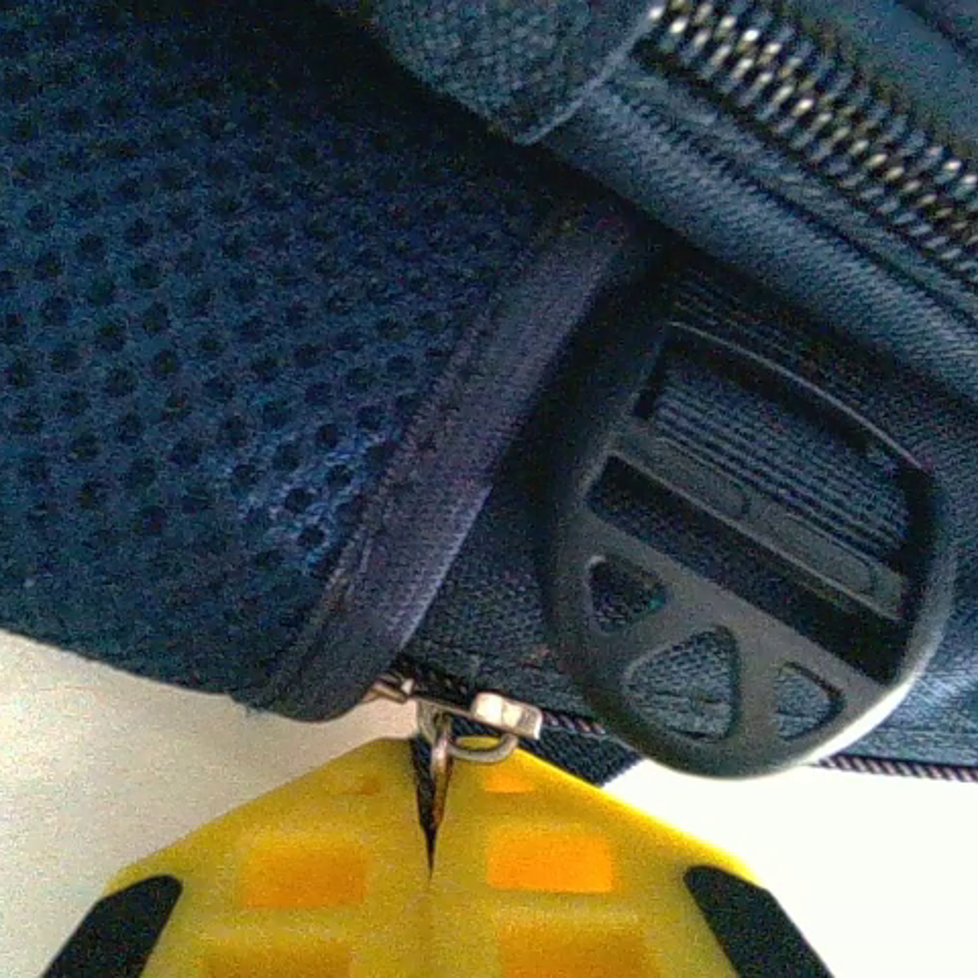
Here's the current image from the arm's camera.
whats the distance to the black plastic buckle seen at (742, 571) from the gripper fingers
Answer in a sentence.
The straight-line distance between the gripper tips and the black plastic buckle seen at (742, 571) is 4.3cm.
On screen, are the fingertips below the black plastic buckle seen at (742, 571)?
Yes.
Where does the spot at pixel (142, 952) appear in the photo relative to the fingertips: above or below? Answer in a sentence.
In the photo, the spot at pixel (142, 952) is below the fingertips.
